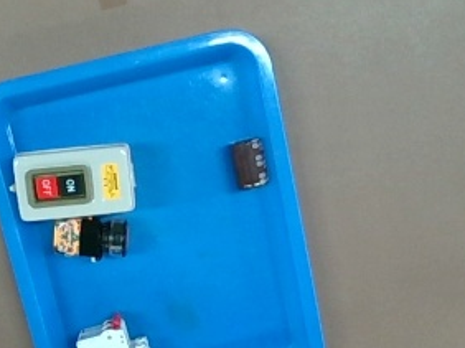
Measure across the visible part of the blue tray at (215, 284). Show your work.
Physical size ≈ 26.1 cm
Edges: (13, 265), (295, 199)
Size in pixels = √((295 − 13)² + (265 − 199)²) = 290 px
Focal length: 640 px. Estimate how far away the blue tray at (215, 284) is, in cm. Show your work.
Depth = focal length × physical size / size in pixels = 640 × 26.1 / 290 = 57.6 cm
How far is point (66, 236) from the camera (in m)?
0.574
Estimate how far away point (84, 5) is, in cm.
56.5
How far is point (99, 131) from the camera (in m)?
0.587
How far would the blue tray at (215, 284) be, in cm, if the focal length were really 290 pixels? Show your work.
Depth = focal length × physical size / size in pixels = 290 × 26.1 / 290 = 26.1 cm
